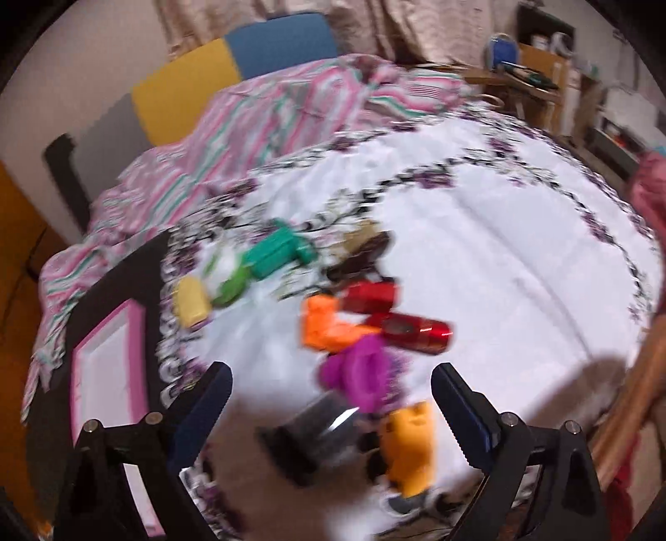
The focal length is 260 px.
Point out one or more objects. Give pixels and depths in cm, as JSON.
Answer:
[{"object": "orange block", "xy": [325, 325], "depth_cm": 20.6}, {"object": "white embroidered cloth", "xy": [500, 258], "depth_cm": 22.7}, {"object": "green-white case", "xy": [227, 277], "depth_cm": 23.2}, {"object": "dark cylinder", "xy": [316, 429], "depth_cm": 13.9}]

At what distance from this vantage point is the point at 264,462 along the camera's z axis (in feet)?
0.56

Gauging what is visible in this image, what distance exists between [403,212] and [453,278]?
0.359ft

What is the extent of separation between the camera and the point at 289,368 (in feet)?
0.70

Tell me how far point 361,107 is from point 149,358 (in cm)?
60.6

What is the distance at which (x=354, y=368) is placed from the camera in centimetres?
15.7

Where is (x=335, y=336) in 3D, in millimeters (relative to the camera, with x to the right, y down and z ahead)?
(3, 37, 201)

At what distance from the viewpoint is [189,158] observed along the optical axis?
21.63 inches

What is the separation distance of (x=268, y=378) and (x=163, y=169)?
64.3 cm

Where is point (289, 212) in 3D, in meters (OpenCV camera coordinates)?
(-0.056, -0.106, 0.332)

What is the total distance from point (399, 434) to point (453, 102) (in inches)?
26.51

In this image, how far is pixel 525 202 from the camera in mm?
263

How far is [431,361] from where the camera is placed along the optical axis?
19.2cm

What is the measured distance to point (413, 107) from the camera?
0.45 m

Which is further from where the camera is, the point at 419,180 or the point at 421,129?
the point at 421,129

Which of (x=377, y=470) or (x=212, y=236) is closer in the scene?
(x=377, y=470)

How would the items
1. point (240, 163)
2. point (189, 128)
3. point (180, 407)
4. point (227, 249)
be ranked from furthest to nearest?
point (189, 128) → point (240, 163) → point (227, 249) → point (180, 407)

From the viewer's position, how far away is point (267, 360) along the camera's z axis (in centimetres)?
22.1
